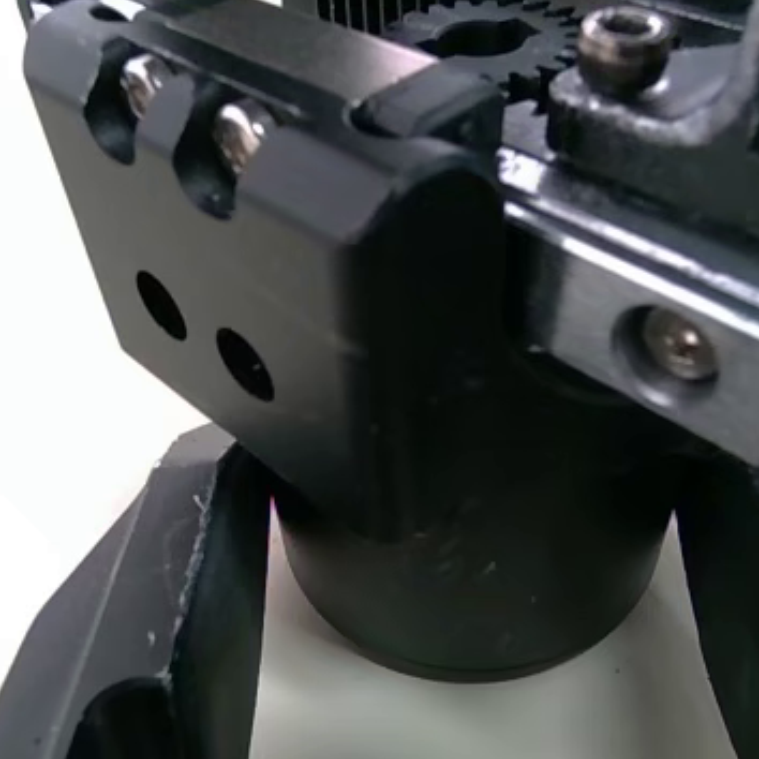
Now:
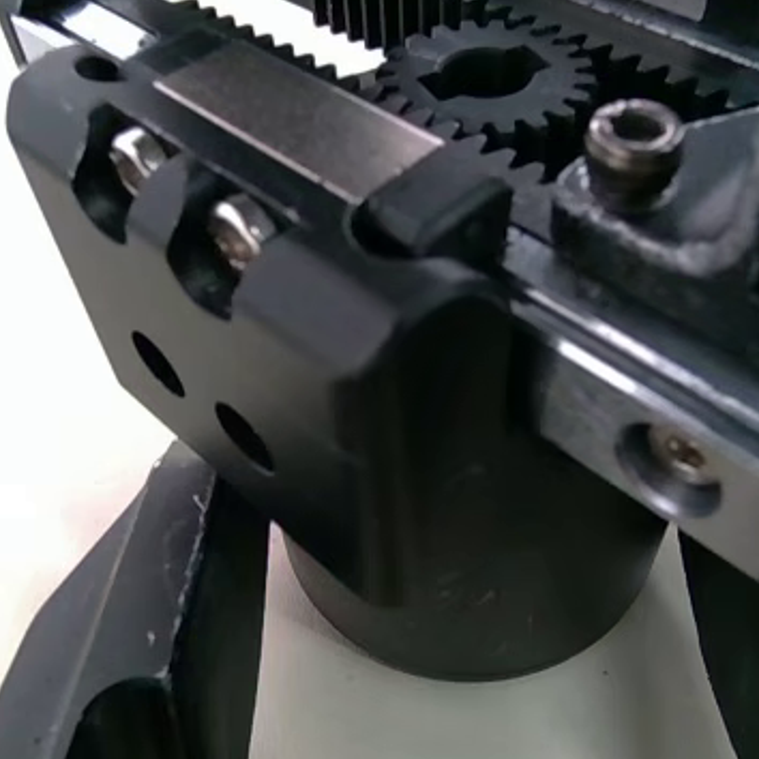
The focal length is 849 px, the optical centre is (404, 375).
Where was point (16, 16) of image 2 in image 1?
[35, 2]
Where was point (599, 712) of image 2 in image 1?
[604, 712]
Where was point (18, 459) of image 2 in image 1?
[17, 474]
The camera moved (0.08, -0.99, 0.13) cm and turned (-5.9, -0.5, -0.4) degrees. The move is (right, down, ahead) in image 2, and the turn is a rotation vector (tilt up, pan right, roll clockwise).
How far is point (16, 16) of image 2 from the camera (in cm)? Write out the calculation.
Match in image 1: (35, 2)
Lens distortion: small
Corrected for the turn = (35, 2) rotated by (5.9, 0.5, 0.4) degrees = (28, -109)
Parallax in y = -109 − 16 = -125 px
Pixels from centre = -109 − 375 = -484 px
Depth = (focal length × move down − pixels from centre × move ahead) / parallax = (849 × (-0.99) − (-484) × 0.13) / (-125) = (-840.51 − (-62.92)) / (-125) = -777.59 / (-125) = 6.2 cm
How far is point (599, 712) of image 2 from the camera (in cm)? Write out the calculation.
Match in image 1: (604, 712)
Lens distortion: small
Corrected for the turn = (604, 712) rotated by (5.9, 0.5, 0.4) degrees = (603, 616)
Parallax in y = 616 − 712 = -96 px
Pixels from centre = 616 − 375 = 241 px
Depth = (focal length × move down − pixels from centre × move ahead) / parallax = (849 × (-0.99) − 241 × 0.13) / (-96) = (-840.51 − 31.33) / (-96) = -871.84 / (-96) = 9.1 cm
